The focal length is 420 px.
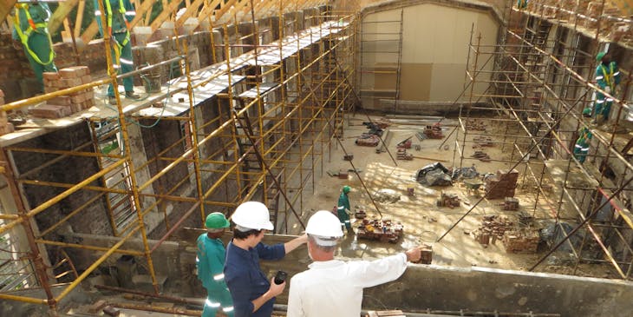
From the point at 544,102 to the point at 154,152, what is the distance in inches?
522

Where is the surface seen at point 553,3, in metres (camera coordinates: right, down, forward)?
(7.31, -4.78, 12.93)

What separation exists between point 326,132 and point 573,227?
10.2 meters

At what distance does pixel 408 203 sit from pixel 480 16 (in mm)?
10809

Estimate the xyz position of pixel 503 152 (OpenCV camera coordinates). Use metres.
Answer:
(6.83, -0.22, 15.33)

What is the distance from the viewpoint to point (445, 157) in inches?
588

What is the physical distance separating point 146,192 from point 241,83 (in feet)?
12.1

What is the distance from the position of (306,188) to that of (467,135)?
7649 millimetres

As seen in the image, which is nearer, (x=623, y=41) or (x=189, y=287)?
(x=189, y=287)

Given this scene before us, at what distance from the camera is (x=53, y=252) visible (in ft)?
19.5

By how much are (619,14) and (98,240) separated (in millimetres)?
11086

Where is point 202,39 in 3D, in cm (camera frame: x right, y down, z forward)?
(-255, -265, 937)

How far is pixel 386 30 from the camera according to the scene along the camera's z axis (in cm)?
1920

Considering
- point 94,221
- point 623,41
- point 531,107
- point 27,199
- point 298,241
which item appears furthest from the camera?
point 531,107

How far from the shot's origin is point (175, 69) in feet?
28.9

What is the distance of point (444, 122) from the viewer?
18.8 meters

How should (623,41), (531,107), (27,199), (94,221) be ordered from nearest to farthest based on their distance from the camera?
(27,199), (94,221), (623,41), (531,107)

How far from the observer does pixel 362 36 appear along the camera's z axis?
19.5m

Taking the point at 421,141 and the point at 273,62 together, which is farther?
the point at 421,141

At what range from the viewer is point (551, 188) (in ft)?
39.1

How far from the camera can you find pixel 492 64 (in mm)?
18766

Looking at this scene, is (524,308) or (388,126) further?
(388,126)

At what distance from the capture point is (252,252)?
3.77 meters
